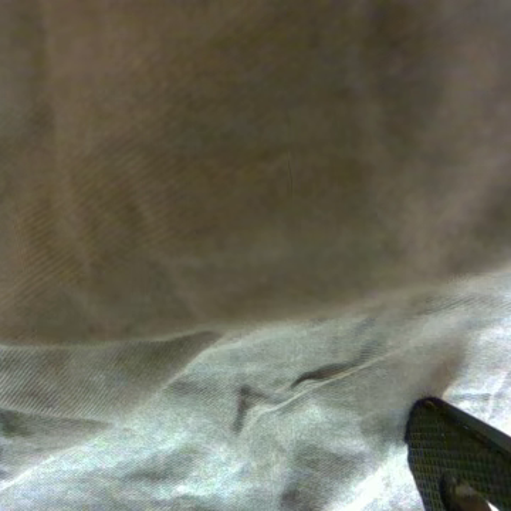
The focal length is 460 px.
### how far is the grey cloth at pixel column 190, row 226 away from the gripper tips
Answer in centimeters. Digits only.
4.6

